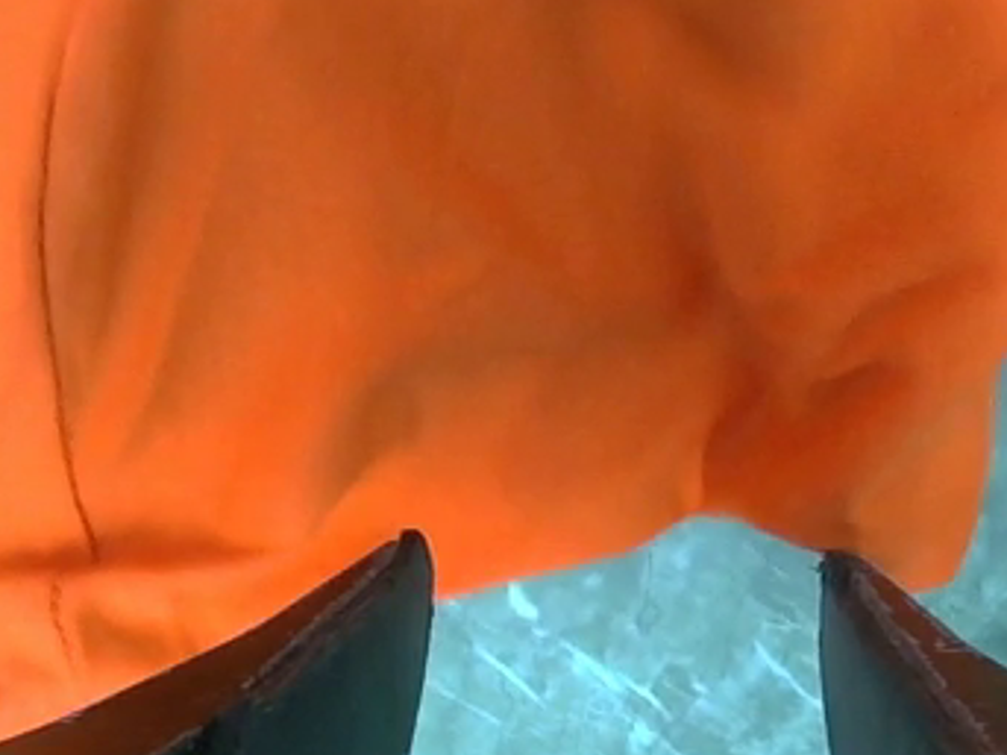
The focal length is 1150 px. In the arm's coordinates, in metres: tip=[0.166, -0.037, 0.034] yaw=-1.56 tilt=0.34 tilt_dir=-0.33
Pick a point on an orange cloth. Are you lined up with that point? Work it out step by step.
Orange cloth: pixel (538, 142)
Where the gripper would land: (610, 461)
Offset right in the image: about -0.007 m
Offset up in the image: about 0.048 m
Image right, in the arm's axes = (cos(yaw), sin(yaw)) = (cos(-1.56), sin(-1.56)) = (0.011, -1.000)
Image up, in the arm's axes = (-sin(yaw), cos(yaw)) = (1.000, 0.011)
Move = offset right * image right + offset up * image up = -0.007 * (0.011, -1.000) + 0.048 * (1.000, 0.011) = (0.048, 0.008) m
Goal = tip + move = (0.166, -0.037) + (0.048, 0.008) = (0.214, -0.029) m
Length of the move = sqrt(0.048^2 + 0.008^2) = 0.049 m
Lined up (within 0.02 m)? 0.049 >= 0.02, so no
